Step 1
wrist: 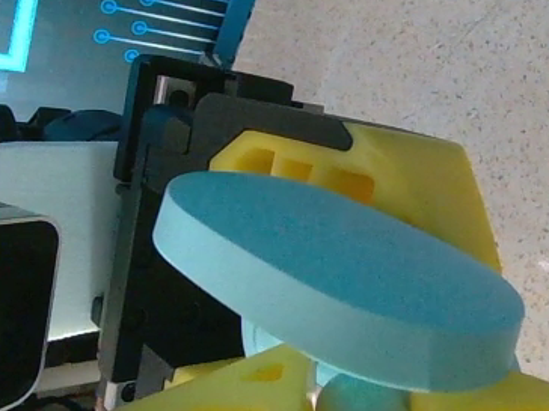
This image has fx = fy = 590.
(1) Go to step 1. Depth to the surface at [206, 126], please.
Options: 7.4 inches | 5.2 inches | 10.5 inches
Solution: 5.2 inches
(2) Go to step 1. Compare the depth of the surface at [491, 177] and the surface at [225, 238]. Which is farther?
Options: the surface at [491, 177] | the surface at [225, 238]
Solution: the surface at [491, 177]
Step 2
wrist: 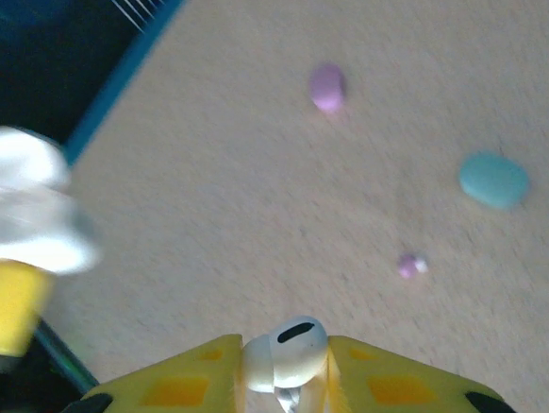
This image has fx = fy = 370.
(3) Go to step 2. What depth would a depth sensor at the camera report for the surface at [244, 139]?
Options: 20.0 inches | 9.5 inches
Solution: 20.0 inches
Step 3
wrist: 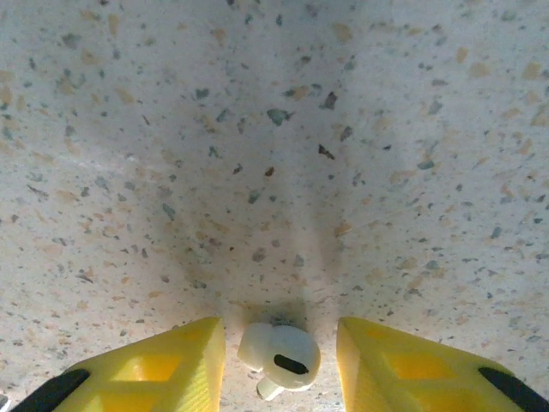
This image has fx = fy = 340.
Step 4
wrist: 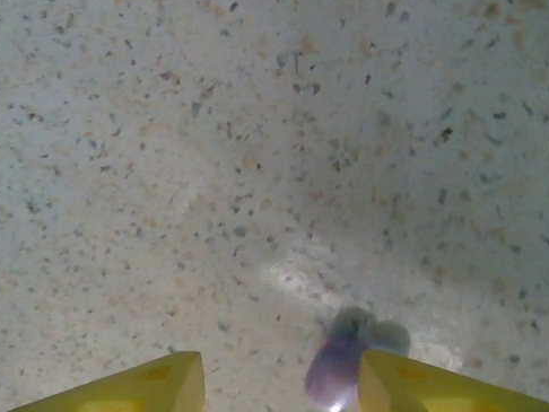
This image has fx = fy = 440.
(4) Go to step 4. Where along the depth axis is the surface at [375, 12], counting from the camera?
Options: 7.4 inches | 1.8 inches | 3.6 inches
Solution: 3.6 inches
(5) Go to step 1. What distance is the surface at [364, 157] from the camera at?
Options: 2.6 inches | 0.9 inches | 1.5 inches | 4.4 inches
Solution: 4.4 inches
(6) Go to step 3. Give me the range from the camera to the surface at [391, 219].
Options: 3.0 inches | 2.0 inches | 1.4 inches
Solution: 3.0 inches
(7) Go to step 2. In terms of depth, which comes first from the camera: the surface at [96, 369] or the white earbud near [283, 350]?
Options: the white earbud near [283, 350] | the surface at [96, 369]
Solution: the white earbud near [283, 350]
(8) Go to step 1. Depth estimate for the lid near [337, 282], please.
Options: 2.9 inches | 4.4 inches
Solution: 2.9 inches
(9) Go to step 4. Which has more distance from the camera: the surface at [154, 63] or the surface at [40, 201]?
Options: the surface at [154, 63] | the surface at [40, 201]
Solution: the surface at [40, 201]
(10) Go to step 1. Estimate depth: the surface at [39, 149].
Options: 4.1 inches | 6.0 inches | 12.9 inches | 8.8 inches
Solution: 6.0 inches
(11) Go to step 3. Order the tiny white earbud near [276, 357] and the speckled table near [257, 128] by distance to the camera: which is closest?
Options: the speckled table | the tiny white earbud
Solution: the speckled table
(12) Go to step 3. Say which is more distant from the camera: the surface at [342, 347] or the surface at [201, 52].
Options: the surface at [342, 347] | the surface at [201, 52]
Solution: the surface at [342, 347]
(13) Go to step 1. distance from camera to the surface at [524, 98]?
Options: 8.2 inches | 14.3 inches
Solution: 14.3 inches
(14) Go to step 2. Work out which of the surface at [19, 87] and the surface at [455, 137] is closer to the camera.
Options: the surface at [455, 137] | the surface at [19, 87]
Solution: the surface at [455, 137]
